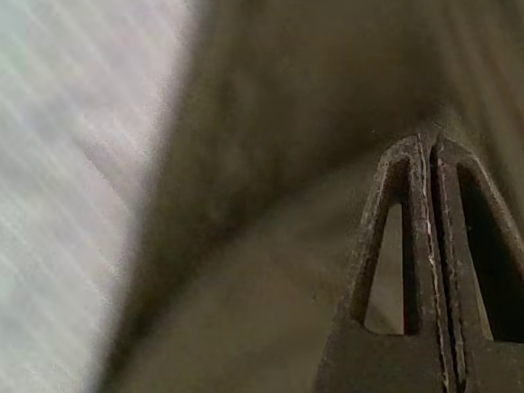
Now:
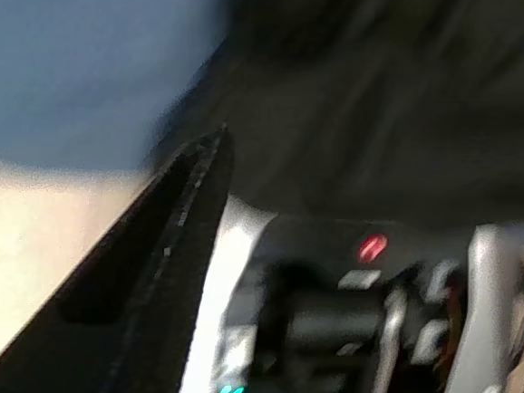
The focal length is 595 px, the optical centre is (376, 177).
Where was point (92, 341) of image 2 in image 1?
on the gripper
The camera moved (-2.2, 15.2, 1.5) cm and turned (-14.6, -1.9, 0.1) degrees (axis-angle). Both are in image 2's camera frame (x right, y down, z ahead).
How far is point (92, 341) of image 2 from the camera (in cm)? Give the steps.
Match in image 1: it moves with the camera, so can't triangulate
Depth ≈ 7.0 cm
